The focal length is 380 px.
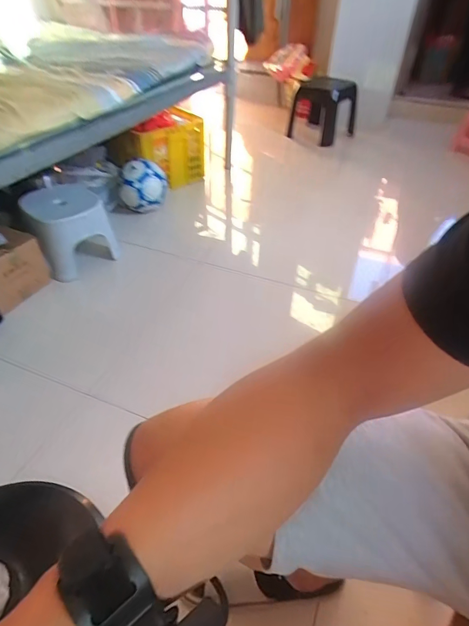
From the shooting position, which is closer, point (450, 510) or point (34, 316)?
point (450, 510)

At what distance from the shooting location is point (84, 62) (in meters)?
1.219

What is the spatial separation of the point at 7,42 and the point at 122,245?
3.029 ft

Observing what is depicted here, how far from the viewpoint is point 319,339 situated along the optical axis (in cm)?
30.3

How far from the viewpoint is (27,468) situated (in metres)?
0.870

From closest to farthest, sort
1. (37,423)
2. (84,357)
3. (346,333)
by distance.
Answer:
1. (346,333)
2. (37,423)
3. (84,357)

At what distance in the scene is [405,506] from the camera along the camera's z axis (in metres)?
0.319

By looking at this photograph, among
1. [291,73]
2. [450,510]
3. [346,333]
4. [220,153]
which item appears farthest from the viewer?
[220,153]

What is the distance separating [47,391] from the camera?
0.941 m

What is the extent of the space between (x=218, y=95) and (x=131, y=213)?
1105 millimetres

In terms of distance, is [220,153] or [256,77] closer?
[256,77]

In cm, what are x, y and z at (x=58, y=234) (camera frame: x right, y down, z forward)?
(-52.1, -23.2, 112.5)

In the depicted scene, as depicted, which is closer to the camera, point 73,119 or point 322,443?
point 322,443

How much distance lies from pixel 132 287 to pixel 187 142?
62.5cm

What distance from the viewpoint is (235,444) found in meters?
0.251

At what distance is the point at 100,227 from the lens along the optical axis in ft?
3.943

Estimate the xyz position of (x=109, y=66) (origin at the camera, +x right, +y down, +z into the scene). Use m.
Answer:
(-0.384, -0.758, 1.173)

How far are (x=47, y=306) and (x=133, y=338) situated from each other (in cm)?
34.6

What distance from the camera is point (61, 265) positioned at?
1.191 meters

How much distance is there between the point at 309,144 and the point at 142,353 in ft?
4.841

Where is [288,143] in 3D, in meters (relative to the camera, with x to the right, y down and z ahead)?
(0.291, -0.907, 2.039)

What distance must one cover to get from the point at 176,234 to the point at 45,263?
616 mm

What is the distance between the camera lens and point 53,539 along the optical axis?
2.157 ft
